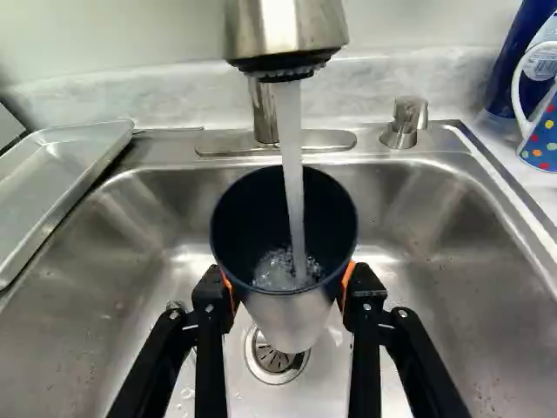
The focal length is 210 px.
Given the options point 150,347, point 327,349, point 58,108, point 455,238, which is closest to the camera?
point 150,347

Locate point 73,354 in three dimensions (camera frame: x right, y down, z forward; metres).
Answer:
(-0.281, 0.181, 0.264)

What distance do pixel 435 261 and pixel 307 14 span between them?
387 millimetres

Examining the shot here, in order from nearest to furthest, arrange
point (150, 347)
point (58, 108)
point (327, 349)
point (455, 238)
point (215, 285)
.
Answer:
1. point (150, 347)
2. point (215, 285)
3. point (455, 238)
4. point (327, 349)
5. point (58, 108)

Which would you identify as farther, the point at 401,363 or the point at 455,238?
the point at 455,238

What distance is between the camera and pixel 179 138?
375 millimetres

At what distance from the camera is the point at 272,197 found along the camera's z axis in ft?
0.479

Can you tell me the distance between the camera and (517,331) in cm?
20.7

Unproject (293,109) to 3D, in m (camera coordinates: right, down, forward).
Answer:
(0.003, -0.049, 0.095)

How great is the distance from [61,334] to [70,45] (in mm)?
445

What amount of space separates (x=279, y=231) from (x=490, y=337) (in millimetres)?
285

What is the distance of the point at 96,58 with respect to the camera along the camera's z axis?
0.341m

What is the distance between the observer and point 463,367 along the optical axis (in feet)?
0.891

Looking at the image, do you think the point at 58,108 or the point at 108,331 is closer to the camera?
the point at 108,331

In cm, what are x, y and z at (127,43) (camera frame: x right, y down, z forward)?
(-25.6, -28.1, 32.5)

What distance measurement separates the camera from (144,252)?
379mm

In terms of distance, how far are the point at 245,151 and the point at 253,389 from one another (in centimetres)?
36.5

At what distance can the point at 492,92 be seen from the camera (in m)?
0.303

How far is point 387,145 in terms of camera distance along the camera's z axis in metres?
0.315

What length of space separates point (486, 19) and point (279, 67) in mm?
439

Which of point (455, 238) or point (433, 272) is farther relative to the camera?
point (433, 272)

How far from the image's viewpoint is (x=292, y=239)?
0.147 metres

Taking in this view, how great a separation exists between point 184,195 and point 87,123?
0.263 m
